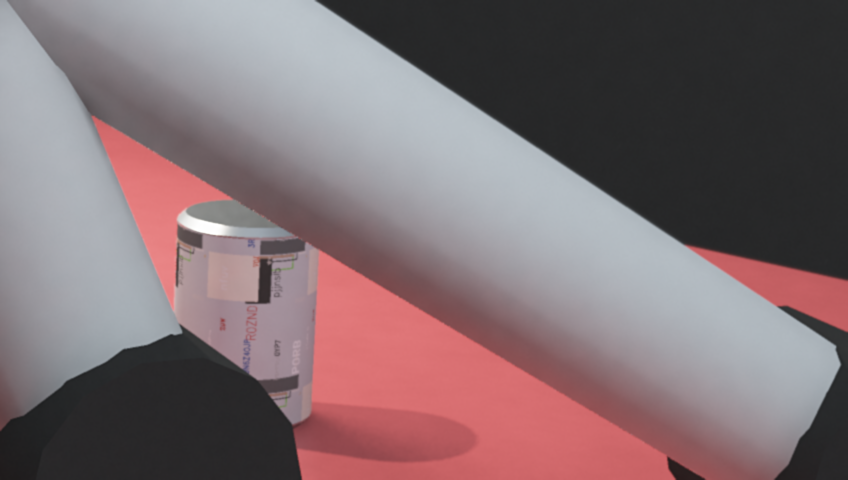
Which lies at a shorter distance from the camera: the spot at (305,203) or the can seen at (250,297)?
a. the can seen at (250,297)
b. the spot at (305,203)

b

the depth at the spot at (190,88)?
a. 75 cm
b. 44 cm

a

How much distance separates the camera from the spot at (295,402)?
a. 71 cm
b. 121 cm
c. 207 cm

b

So how far away from us is the spot at (89,439) in this picture?
a. 25 cm
b. 43 cm
c. 75 cm

c

How far apart, point to point, are the can seen at (250,297) and the spot at (89,439)?
a. 44 cm
b. 18 cm
c. 70 cm
d. 28 cm

a

Which is further into the scene, the spot at (383,31) or the spot at (18,289)?
a. the spot at (18,289)
b. the spot at (383,31)

b

What's the range from the camera to the spot at (475,1)?
a. 294 cm
b. 196 cm
c. 441 cm
d. 661 cm

c

Taking depth into account, what's the distance between the spot at (305,203) and the spot at (475,1)?
a. 365 cm
b. 230 cm
c. 146 cm

a

